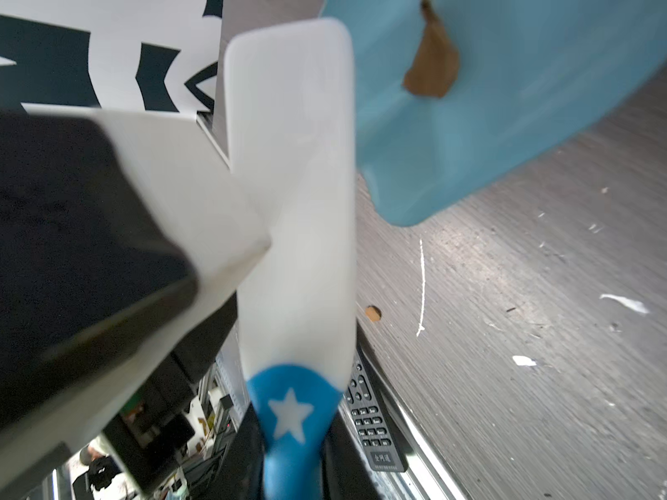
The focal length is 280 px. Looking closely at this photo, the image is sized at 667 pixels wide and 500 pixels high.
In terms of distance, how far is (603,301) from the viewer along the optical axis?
0.164 meters

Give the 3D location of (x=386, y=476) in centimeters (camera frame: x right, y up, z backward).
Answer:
(5.4, -22.3, -30.3)

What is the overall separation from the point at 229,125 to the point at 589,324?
20.2 centimetres

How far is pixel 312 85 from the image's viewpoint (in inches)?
2.80

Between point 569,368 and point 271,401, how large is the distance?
18.5cm

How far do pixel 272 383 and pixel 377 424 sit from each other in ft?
0.795

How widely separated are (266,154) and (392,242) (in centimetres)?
18.9

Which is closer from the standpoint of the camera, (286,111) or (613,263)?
(286,111)

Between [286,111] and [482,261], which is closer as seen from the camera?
[286,111]

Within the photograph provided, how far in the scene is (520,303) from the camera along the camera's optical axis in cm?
19.1

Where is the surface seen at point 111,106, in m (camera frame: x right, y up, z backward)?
(-0.360, 0.217, -0.410)

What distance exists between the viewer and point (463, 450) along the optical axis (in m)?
0.239

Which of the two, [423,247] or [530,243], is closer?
[530,243]

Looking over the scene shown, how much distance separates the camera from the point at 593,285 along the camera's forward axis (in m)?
0.166

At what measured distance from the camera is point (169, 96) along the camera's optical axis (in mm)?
453

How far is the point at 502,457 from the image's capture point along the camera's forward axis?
0.714 feet

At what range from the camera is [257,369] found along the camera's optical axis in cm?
7.7
